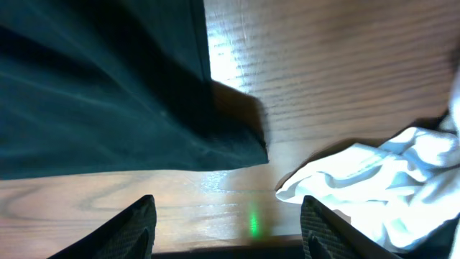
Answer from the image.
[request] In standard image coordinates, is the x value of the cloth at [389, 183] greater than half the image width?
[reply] Yes
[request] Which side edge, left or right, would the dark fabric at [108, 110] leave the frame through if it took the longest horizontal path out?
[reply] Right
